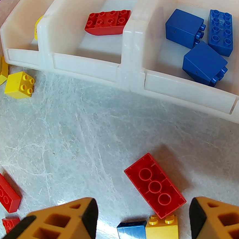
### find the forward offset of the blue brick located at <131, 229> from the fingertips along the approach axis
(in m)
0.031 m

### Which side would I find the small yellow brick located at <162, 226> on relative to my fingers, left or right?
Right

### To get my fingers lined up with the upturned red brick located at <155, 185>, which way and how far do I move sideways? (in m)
Right 0.014 m

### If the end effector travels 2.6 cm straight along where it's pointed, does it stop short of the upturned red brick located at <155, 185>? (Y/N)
Y

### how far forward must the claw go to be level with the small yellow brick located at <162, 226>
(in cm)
2.4 cm

